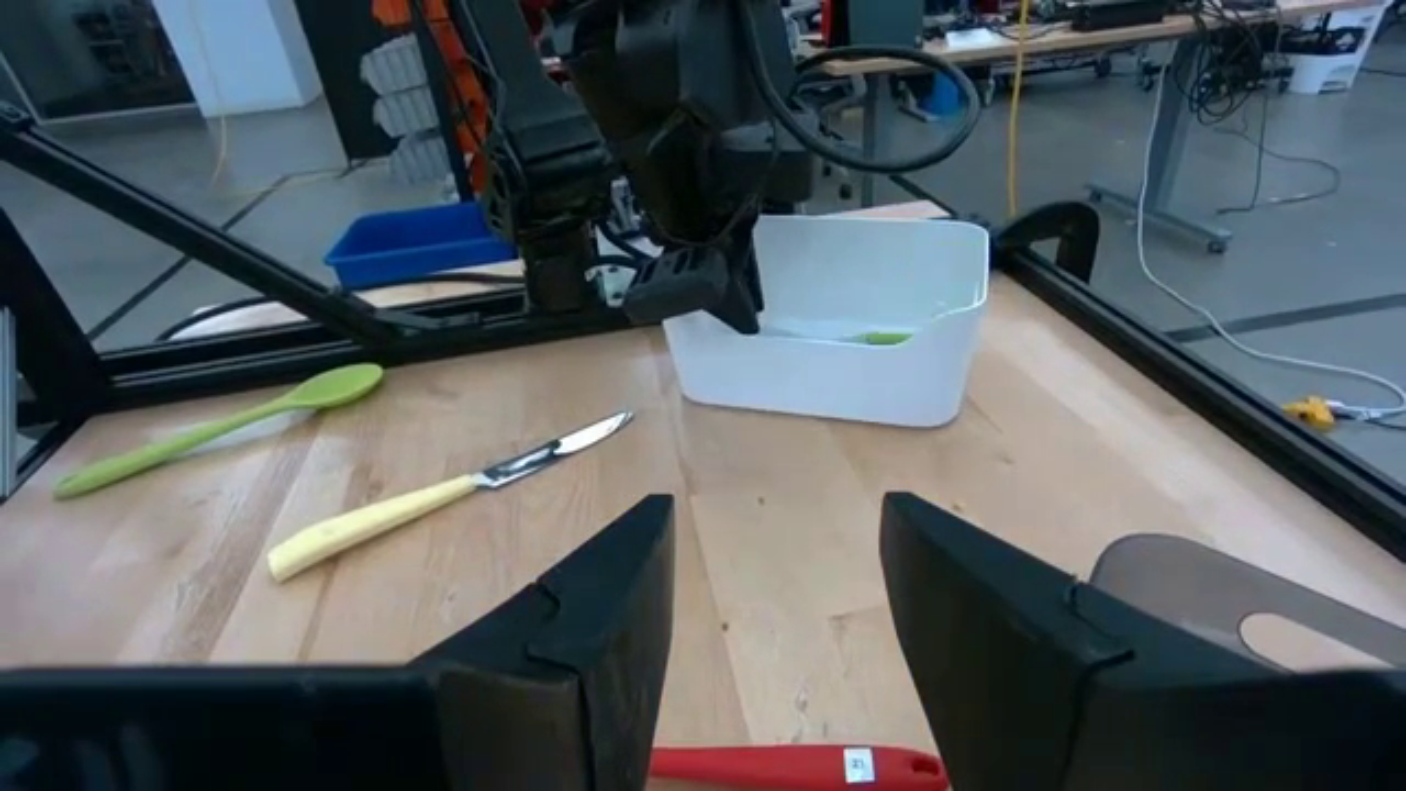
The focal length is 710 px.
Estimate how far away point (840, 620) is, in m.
0.315
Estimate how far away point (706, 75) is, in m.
0.309
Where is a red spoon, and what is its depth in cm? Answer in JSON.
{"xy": [827, 759], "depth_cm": 25.2}
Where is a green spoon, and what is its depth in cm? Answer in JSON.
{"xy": [335, 387], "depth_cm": 50.1}
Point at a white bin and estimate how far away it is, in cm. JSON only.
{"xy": [862, 275], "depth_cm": 51.2}
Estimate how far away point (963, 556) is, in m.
0.081
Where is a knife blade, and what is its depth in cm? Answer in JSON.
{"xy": [343, 530], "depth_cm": 37.7}
